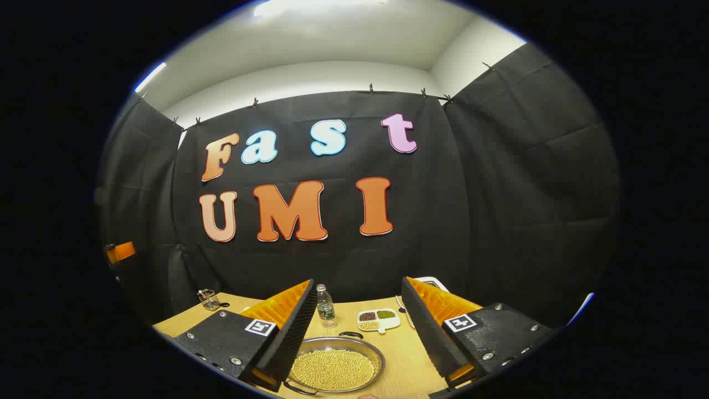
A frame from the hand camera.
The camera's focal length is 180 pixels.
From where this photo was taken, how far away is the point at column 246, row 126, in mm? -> Roughly 893 millimeters from the viewpoint.
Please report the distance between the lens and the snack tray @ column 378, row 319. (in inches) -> Around 20.3 inches.
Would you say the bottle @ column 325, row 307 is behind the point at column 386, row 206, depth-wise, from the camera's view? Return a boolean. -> False
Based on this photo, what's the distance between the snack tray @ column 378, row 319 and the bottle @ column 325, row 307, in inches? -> Just about 8.0 inches.
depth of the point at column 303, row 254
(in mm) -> The point at column 303, row 254 sits about 798 millimeters away.
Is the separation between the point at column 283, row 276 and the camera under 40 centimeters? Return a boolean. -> False
